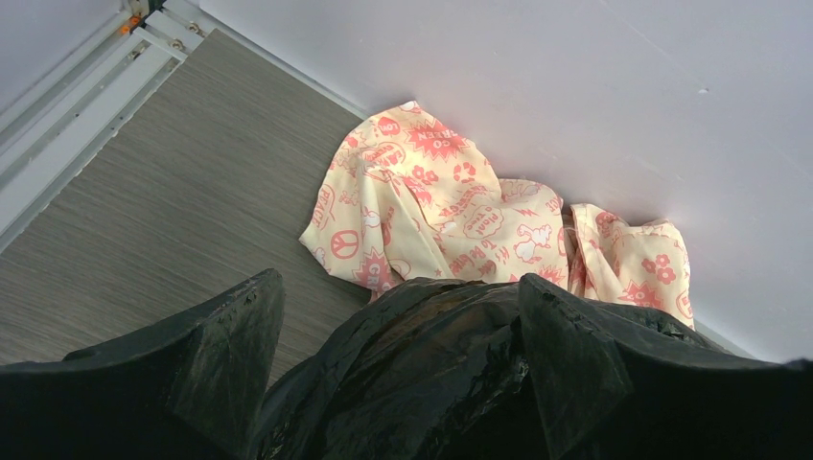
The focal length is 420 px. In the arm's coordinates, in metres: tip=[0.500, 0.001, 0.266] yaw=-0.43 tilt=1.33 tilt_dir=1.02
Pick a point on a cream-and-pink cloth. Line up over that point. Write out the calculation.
Cream-and-pink cloth: at (419, 216)
Spot straight below the gripper: (276, 361)
Gap right in the image ≈ 0.106 m
Gap up in the image ≈ 0.132 m
Image right, in the arm's axes = (cos(yaw), sin(yaw)) = (cos(-0.43), sin(-0.43)) = (0.909, -0.417)
Image up, in the arm's axes = (-sin(yaw), cos(yaw)) = (0.417, 0.909)
Move = gap right × image right + gap up × image up = 0.106 × (0.909, -0.417) + 0.132 × (0.417, 0.909) = (0.151, 0.076) m
Target = tip + move = (0.500, 0.001) + (0.151, 0.076) = (0.651, 0.077) m
Length of the move = √(0.151² + 0.076²) = 0.169 m
Lined up before the move (within 0.02 m)? 0.169 ≥ 0.02, so no
